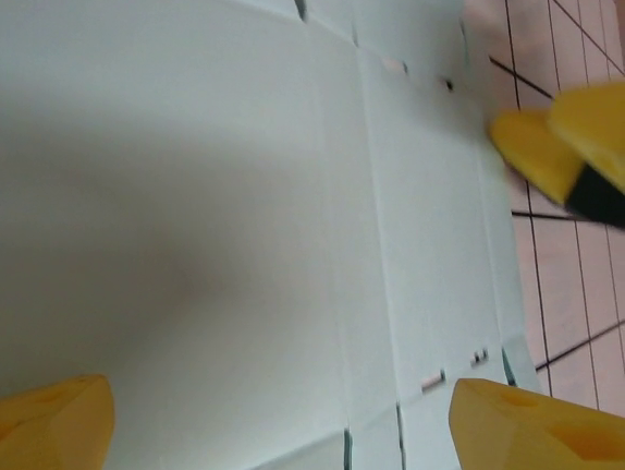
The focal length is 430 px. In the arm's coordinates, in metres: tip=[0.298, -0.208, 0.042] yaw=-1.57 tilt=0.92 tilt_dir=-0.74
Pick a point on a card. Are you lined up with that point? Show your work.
Card: pixel (201, 195)
Spot straight below the gripper: (198, 380)
Error right in the picture ≈ -0.001 m
Error up in the picture ≈ 0.052 m
Picture right, in the arm's axes = (cos(yaw), sin(yaw)) = (cos(-1.57), sin(-1.57)) = (0.001, -1.000)
Picture up, in the arm's axes = (-sin(yaw), cos(yaw)) = (1.000, 0.001)
Move = error right × picture right + error up × picture up = -0.001 × (0.001, -1.000) + 0.052 × (1.000, 0.001) = (0.052, 0.001) m
Target = tip + move = (0.298, -0.208) + (0.052, 0.001) = (0.350, -0.207) m
Distance to move = √(0.052² + 0.001²) = 0.052 m
Lined up (within 0.02 m)? 0.052 ≥ 0.02, so no
